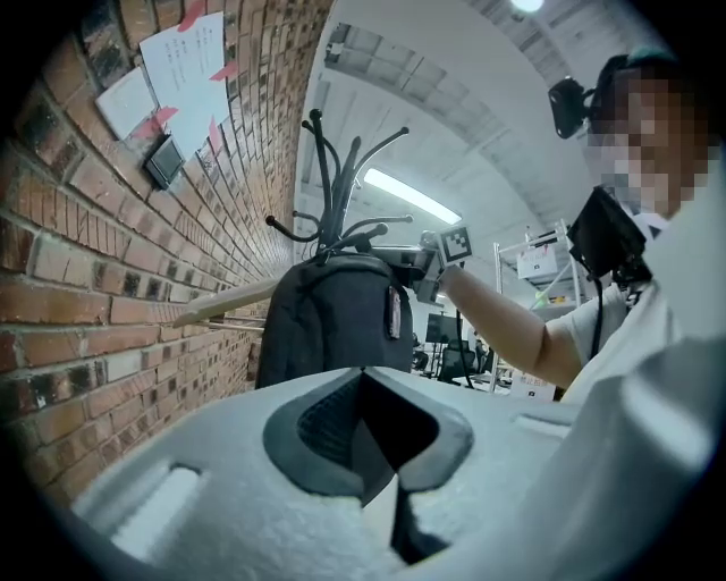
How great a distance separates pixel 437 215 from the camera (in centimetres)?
175.5

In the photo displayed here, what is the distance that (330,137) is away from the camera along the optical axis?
1.470 meters

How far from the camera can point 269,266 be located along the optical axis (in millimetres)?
1602

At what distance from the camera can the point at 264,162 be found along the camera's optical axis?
708 mm

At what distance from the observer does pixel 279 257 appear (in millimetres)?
2050

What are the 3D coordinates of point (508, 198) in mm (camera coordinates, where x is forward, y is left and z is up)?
(1712, -1914, 1196)

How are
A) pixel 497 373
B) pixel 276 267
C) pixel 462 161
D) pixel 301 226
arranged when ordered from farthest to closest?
pixel 301 226 → pixel 276 267 → pixel 462 161 → pixel 497 373

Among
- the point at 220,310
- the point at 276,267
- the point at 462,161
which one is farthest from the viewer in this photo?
the point at 276,267

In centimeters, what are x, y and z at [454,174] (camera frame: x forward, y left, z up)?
(166.7, -106.3, 134.8)

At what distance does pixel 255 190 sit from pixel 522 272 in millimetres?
1865

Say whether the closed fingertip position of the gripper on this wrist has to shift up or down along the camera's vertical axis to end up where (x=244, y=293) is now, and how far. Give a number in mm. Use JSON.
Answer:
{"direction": "up", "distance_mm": 44}

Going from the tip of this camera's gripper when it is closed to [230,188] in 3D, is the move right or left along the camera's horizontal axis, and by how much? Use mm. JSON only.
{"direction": "left", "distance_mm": 527}

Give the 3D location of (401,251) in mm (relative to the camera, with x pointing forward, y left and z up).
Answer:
(305, -67, 67)

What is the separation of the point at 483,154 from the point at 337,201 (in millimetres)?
1988

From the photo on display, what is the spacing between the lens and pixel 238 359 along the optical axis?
1.130m

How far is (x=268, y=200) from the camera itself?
996 millimetres

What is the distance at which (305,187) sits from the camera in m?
2.232

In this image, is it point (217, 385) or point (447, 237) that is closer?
point (447, 237)

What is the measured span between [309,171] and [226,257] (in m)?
1.929

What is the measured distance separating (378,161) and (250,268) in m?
1.780

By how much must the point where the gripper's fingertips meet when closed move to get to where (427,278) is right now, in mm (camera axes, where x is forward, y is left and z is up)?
(194, -107, 71)

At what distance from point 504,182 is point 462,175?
54.3 cm

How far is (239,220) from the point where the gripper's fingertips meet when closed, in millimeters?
921

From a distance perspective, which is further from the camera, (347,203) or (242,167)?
(242,167)

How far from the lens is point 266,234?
3.912 ft

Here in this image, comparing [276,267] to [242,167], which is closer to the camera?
[242,167]

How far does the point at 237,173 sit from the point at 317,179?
1925mm
